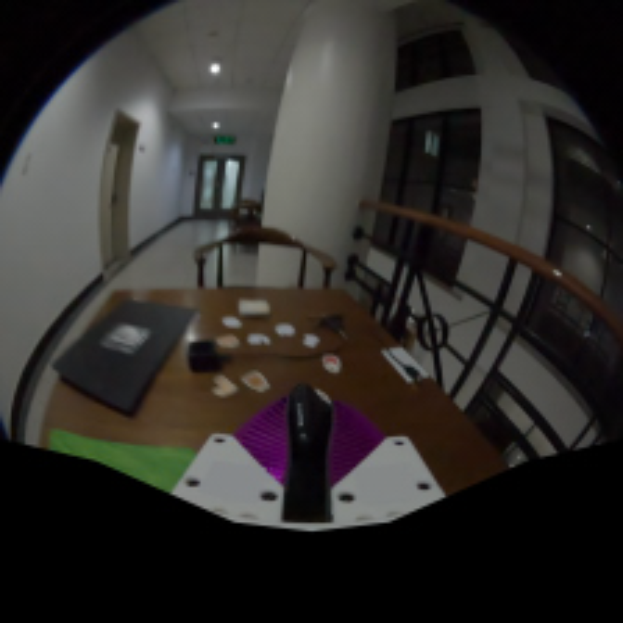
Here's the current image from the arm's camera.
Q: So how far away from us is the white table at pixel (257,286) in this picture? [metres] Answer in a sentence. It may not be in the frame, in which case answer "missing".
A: missing
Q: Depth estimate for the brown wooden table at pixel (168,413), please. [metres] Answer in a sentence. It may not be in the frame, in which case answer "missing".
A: The camera is 0.3 m from the brown wooden table at pixel (168,413).
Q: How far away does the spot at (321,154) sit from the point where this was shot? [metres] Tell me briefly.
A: Estimated at 1.3 m.
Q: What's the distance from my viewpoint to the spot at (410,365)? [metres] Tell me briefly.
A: Roughly 0.4 m.
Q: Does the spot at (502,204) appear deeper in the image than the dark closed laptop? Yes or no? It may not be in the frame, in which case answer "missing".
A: yes
